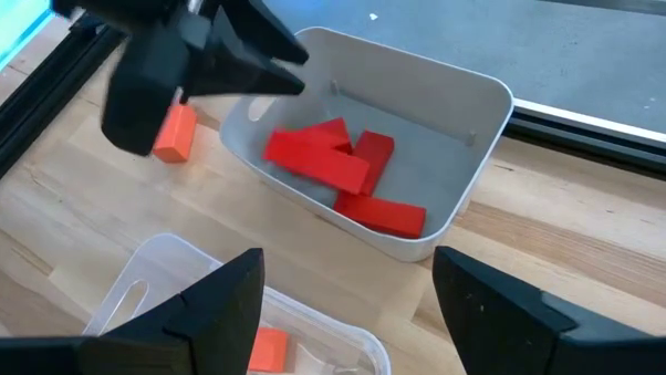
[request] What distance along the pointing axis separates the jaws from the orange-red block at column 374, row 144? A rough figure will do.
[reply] 9in
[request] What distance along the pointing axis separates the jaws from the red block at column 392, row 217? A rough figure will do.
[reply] 7in
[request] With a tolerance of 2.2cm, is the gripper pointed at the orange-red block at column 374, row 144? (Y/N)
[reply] N
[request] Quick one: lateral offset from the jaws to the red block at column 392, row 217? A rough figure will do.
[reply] 2in to the right
